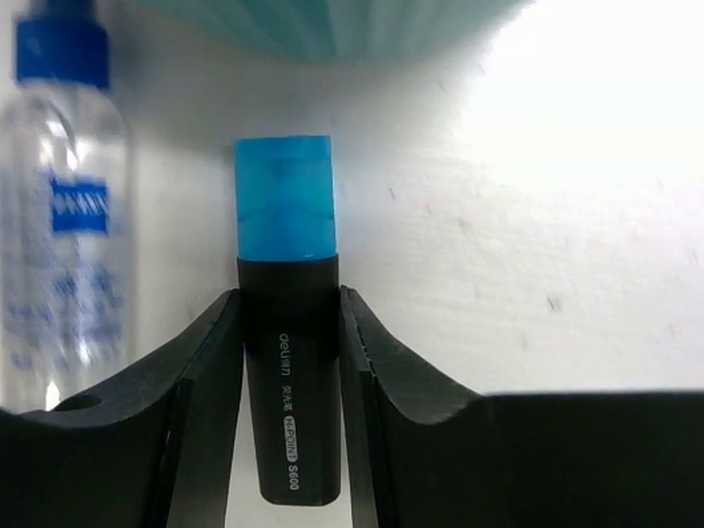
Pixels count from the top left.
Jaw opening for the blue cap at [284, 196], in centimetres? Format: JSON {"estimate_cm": 2.5}
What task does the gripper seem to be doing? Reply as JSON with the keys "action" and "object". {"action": "grasping", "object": "black marker with a blue cap"}
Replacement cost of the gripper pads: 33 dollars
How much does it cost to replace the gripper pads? Replacing the gripper pads costs 33 dollars.
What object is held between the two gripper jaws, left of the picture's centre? It is a highlighter-style marker pen.
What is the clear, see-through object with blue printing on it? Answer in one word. Bottle
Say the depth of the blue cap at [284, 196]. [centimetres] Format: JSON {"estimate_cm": 13.1}
